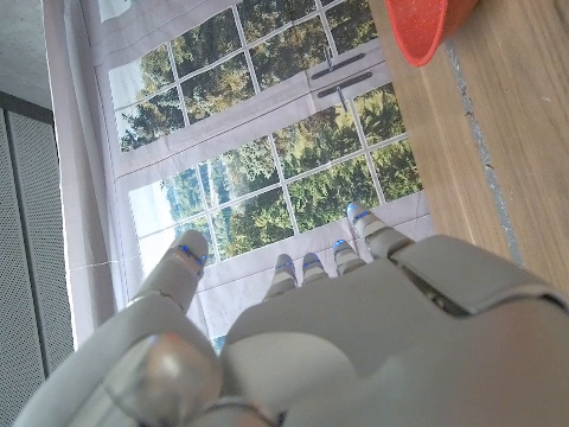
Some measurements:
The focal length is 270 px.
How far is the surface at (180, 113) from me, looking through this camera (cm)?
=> Somewhere near 71.0 centimetres.
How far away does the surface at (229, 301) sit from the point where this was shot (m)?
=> 0.616 metres.
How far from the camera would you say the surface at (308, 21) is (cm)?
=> It's about 63.3 centimetres away.
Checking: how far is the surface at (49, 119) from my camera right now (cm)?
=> Depth: 149.1 centimetres.
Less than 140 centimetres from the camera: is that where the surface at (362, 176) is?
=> yes
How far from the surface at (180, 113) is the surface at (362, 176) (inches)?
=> Estimated: 19.0 inches.
